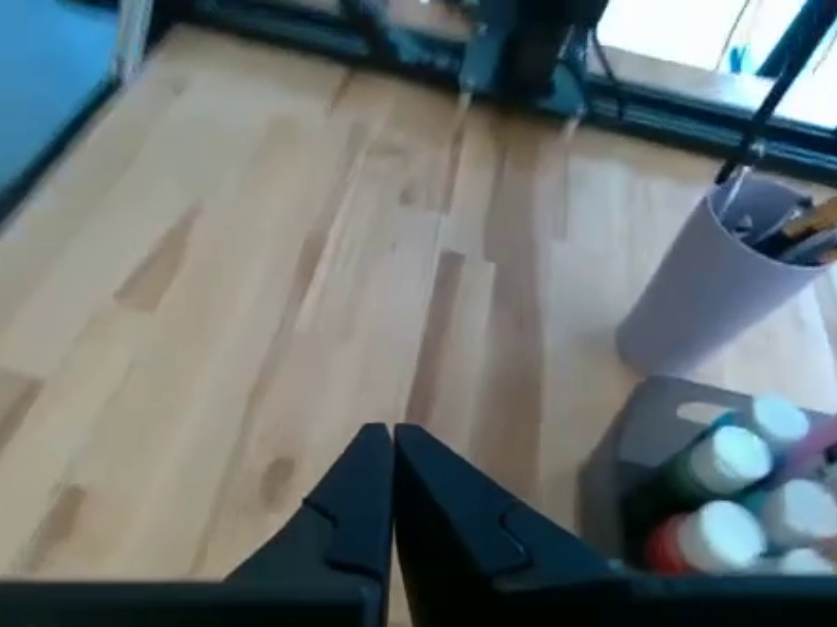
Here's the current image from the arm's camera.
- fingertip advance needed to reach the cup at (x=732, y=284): 0.24 meters
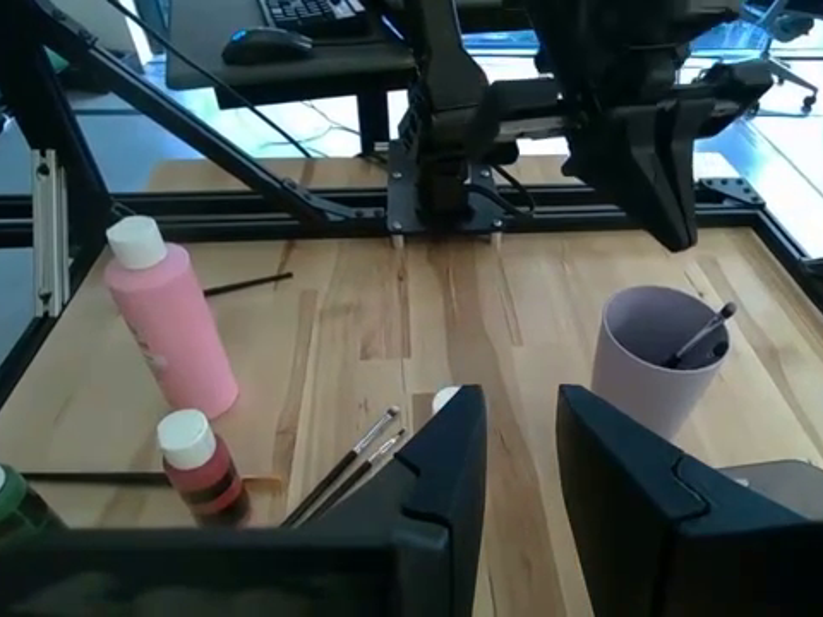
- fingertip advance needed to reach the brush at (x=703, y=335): 0.22 meters
